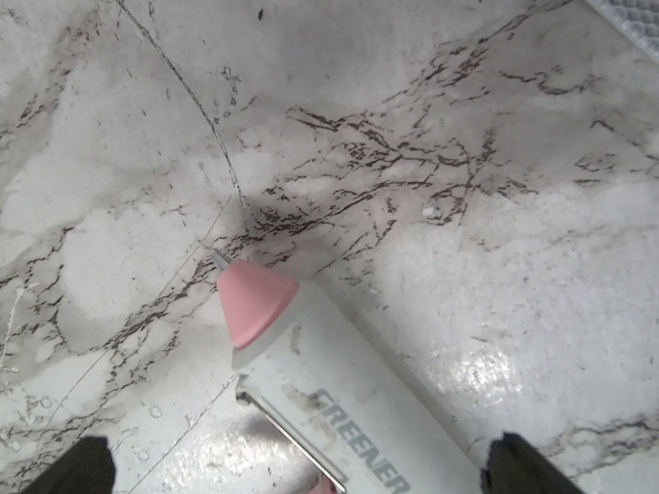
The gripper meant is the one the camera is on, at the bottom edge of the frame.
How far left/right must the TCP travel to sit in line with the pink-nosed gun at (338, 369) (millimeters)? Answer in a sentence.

The arm's lateral step to align the jaws with the pink-nosed gun at (338, 369) is 12 millimeters to the right.

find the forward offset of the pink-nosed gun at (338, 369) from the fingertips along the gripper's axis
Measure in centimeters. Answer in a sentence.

The approach-axis offset between the TCP and the pink-nosed gun at (338, 369) is 4.1 centimeters.

